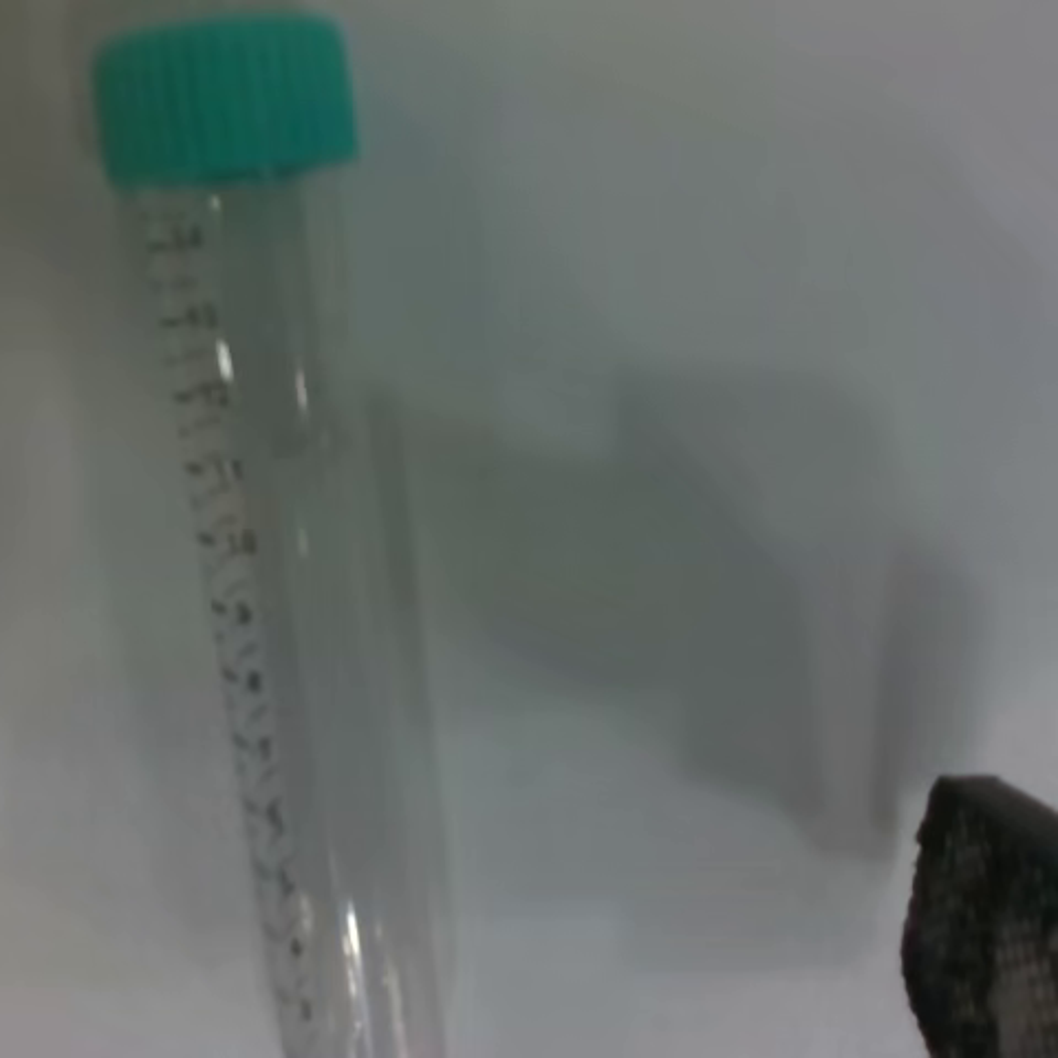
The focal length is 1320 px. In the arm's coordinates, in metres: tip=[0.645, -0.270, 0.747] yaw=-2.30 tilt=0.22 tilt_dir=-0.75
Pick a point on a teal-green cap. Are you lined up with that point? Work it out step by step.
Teal-green cap: at (225, 100)
Spot straight below the gripper: (391, 797)
Error right in the image ~ -0.015 m
Error up in the image ~ 0.069 m
Image right, in the arm's axes = (cos(yaw), sin(yaw)) = (cos(-2.30), sin(-2.30)) = (-0.666, -0.746)
Image up, in the arm's axes = (-sin(yaw), cos(yaw)) = (0.746, -0.666)
Move = error right * image right + error up * image up = -0.015 * (-0.666, -0.746) + 0.069 * (0.746, -0.666) = (0.061, -0.035) m
Goal = tip + move = (0.645, -0.270) + (0.061, -0.035) = (0.706, -0.305) m
Length of the move = sqrt(0.061**2 + (-0.035)**2) = 0.070 m
Lined up (within 0.02 m)? 0.070 >= 0.02, so no
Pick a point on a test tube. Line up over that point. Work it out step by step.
Test tube: at (276, 554)
Spot straight below the gripper: (391, 797)
Error right in the image ~ -0.011 m
Error up in the image ~ 0.026 m
Image right, in the arm's axes = (cos(yaw), sin(yaw)) = (cos(-2.30), sin(-2.30)) = (-0.666, -0.746)
Image up, in the arm's axes = (-sin(yaw), cos(yaw)) = (0.746, -0.666)
Move = error right * image right + error up * image up = -0.011 * (-0.666, -0.746) + 0.026 * (0.746, -0.666) = (0.027, -0.009) m
Goal = tip + move = (0.645, -0.270) + (0.027, -0.009) = (0.672, -0.279) m
Length of the move = sqrt(0.027**2 + (-0.009)**2) = 0.028 m
Already lined up (within 0.02 m)? 0.028 >= 0.02, so no
